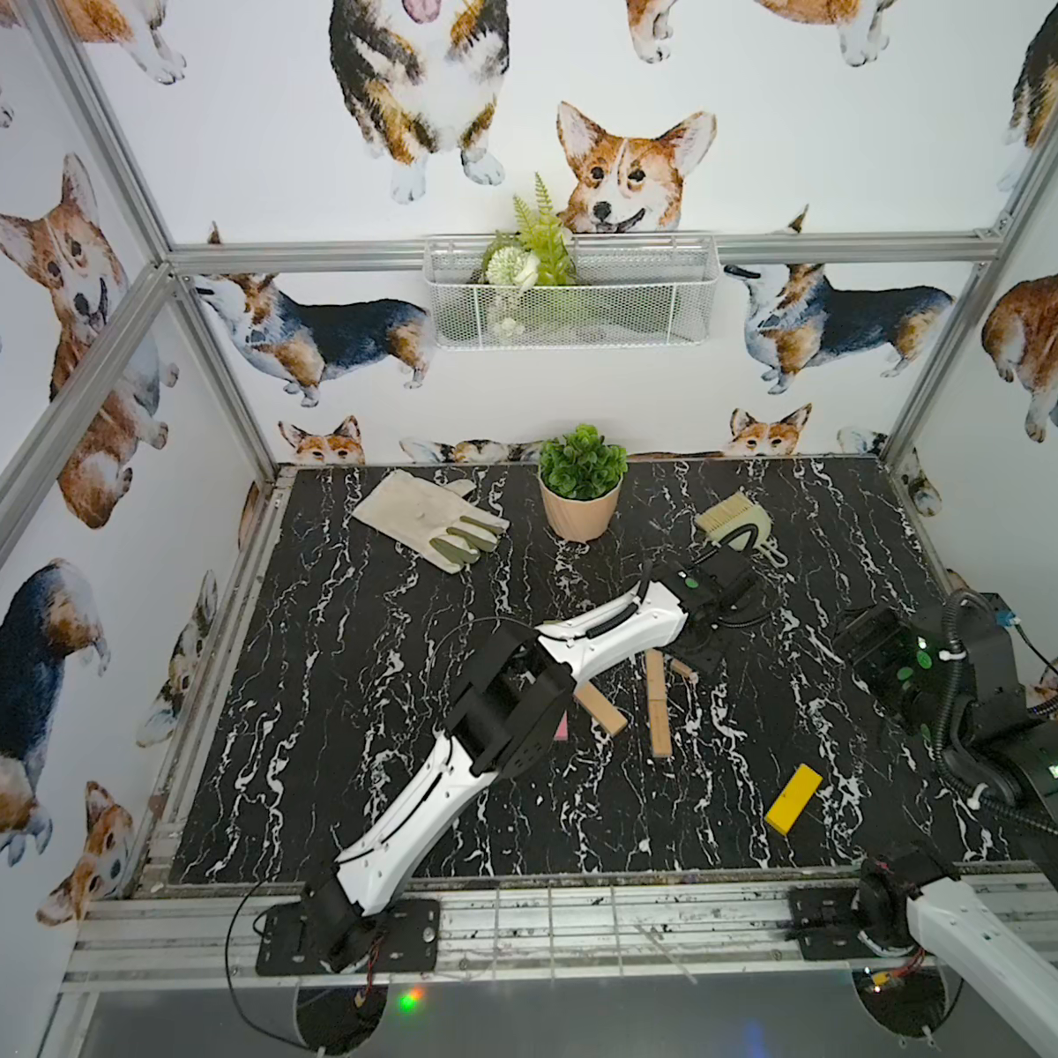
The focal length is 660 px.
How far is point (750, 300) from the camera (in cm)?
103.7
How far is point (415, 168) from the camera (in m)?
0.873
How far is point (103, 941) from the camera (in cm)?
76.4
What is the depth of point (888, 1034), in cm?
69.5
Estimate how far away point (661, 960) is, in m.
0.742
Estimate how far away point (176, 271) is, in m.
0.935
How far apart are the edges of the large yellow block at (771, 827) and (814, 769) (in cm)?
9.4
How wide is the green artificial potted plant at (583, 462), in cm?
14.3
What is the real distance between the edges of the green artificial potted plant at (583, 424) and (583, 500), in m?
0.120
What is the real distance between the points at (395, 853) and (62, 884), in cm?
41.8
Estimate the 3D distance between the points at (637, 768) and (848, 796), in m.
0.273
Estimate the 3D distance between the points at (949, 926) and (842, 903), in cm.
18.1
